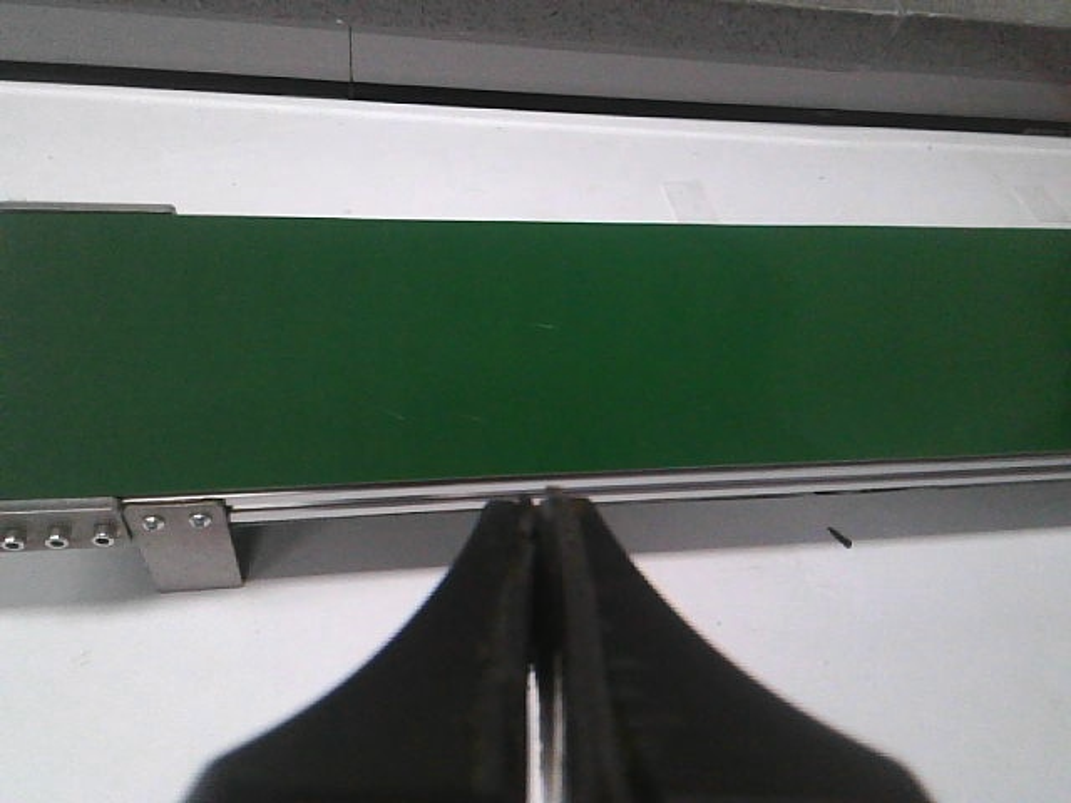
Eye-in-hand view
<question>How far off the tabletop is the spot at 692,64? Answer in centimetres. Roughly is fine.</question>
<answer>Around 4 cm</answer>
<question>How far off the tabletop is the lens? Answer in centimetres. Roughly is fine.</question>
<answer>Around 34 cm</answer>
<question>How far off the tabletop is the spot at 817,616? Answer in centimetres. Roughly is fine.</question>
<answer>Around 0 cm</answer>
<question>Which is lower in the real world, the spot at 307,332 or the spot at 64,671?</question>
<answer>The spot at 64,671</answer>
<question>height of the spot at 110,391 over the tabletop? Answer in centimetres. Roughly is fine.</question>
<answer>Around 7 cm</answer>
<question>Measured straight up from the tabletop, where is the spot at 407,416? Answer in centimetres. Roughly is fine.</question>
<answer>Around 7 cm</answer>
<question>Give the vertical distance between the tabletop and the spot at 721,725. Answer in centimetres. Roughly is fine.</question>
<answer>Around 27 cm</answer>
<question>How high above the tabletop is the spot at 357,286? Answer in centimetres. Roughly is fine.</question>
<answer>Around 7 cm</answer>
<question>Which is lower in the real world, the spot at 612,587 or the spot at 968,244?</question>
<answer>The spot at 968,244</answer>
